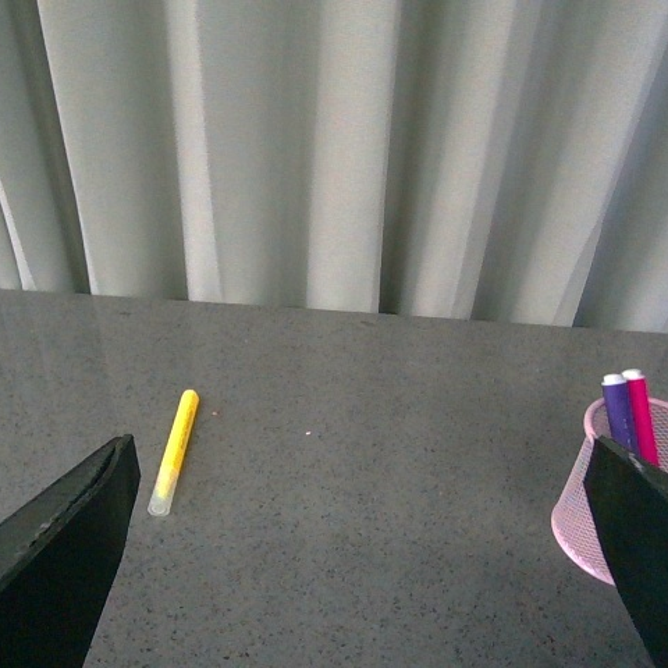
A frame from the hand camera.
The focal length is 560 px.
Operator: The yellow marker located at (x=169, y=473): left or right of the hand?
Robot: Going by the photo, left.
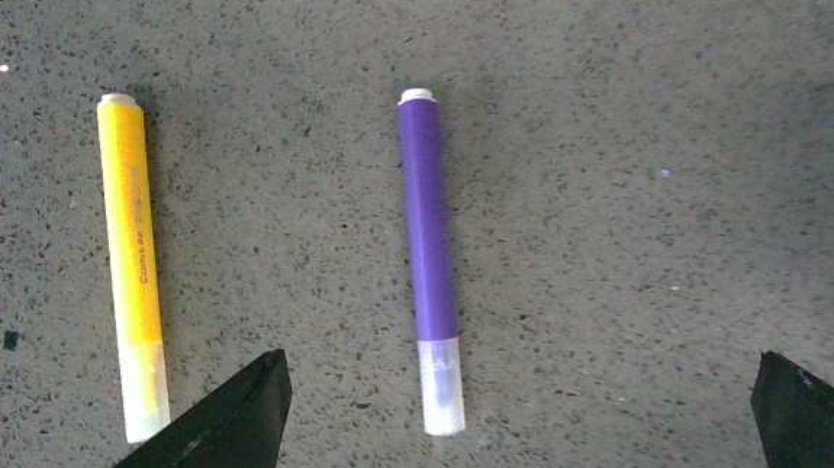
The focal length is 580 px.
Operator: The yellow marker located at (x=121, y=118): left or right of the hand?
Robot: Going by the photo, left.
